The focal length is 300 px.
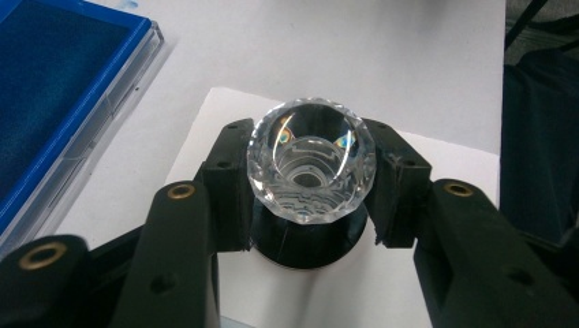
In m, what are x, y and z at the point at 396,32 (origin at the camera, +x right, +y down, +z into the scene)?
(0.065, -0.080, 0.179)

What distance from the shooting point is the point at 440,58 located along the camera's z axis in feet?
0.56

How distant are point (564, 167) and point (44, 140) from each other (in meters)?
0.31

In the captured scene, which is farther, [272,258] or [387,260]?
[387,260]

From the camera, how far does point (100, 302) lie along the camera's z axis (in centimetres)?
6.2

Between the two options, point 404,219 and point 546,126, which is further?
point 546,126

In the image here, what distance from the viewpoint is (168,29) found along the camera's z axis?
177mm

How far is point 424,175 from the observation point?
78mm

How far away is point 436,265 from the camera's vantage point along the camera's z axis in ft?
0.23

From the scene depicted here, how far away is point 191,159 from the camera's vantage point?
145 millimetres

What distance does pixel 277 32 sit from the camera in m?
0.18

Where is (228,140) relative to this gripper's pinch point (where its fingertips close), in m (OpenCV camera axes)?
(-0.024, -0.003, -0.014)

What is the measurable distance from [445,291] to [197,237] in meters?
0.06

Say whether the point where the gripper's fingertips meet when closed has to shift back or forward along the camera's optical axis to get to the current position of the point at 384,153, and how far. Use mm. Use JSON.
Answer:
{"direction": "back", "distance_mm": 23}

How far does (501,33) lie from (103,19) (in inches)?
9.16

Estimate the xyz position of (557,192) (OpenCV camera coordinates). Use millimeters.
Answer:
(183, 19, 201)

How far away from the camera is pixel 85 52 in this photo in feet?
0.49

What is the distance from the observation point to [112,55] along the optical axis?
0.491ft

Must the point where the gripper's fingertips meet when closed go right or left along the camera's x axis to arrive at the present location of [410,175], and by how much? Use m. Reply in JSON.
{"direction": "right", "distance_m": 0.027}

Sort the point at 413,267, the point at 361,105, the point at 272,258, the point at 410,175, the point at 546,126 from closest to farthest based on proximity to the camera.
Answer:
the point at 410,175 < the point at 272,258 < the point at 413,267 < the point at 361,105 < the point at 546,126

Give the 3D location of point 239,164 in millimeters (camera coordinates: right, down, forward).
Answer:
(-14, 0, 81)

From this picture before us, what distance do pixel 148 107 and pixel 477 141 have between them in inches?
6.78

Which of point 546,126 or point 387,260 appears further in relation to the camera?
point 546,126

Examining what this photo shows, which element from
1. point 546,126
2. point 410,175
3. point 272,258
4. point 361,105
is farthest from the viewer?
point 546,126

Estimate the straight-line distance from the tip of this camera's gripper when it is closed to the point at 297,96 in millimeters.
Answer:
61

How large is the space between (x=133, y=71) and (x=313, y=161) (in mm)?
122

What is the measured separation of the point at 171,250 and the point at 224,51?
0.14 metres
